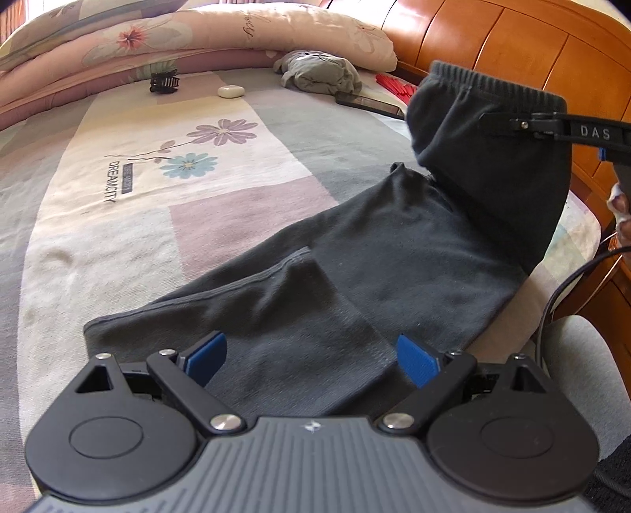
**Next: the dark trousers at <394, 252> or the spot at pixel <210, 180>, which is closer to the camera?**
The dark trousers at <394, 252>

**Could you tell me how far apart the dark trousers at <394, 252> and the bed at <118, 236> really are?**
About 26.2 centimeters

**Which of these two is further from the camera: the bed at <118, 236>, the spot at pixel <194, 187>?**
The spot at pixel <194, 187>

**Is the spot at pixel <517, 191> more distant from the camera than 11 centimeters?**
Yes

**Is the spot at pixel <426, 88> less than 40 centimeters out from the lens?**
Yes

